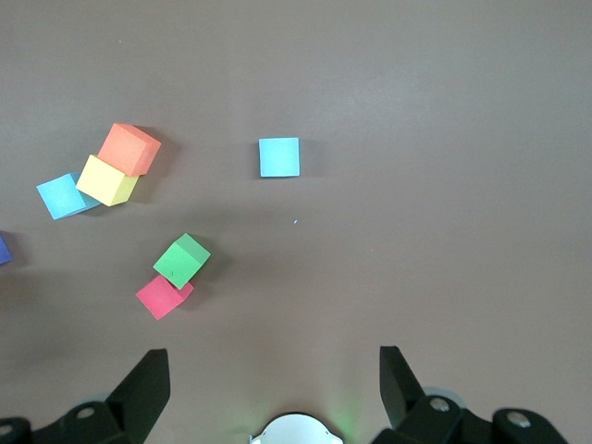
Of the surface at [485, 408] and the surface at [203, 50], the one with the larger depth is the surface at [485, 408].
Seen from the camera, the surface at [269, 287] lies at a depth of 66.2 cm.
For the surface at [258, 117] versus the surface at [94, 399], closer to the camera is the surface at [258, 117].
